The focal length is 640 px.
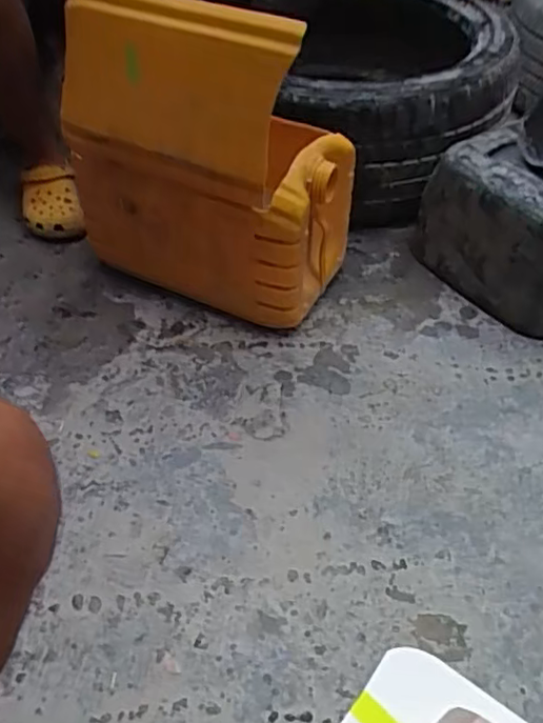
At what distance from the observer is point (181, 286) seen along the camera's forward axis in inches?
40.63

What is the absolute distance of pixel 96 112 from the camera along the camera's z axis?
92.2 centimetres

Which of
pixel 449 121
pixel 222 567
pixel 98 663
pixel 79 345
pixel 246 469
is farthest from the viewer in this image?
pixel 449 121

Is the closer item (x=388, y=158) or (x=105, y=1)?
(x=105, y=1)

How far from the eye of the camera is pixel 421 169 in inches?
44.61

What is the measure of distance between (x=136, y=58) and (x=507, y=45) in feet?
2.25

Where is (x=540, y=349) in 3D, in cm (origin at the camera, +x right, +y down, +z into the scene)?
(41.6, -1.8, 99.8)

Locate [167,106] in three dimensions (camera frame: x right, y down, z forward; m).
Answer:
(-0.134, -0.329, 0.832)

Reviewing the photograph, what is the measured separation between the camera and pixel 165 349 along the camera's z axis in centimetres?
99.0

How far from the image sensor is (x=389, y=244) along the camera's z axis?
1.20 metres

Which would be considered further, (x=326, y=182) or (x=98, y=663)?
(x=326, y=182)

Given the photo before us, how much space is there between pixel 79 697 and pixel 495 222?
865mm

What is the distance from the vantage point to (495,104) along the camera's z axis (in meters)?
1.12

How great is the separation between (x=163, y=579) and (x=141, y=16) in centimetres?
65.7

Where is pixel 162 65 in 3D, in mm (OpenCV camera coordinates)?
(-133, -359, 784)

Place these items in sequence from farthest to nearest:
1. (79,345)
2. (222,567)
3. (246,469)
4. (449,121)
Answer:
(449,121) → (79,345) → (246,469) → (222,567)

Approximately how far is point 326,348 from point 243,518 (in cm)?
32.3

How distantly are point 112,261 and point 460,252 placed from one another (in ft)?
1.93

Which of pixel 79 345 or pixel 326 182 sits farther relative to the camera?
pixel 79 345

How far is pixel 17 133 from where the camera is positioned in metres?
1.13

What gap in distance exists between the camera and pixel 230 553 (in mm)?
762

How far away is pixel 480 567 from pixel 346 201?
0.55 meters

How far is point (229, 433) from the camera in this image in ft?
2.92
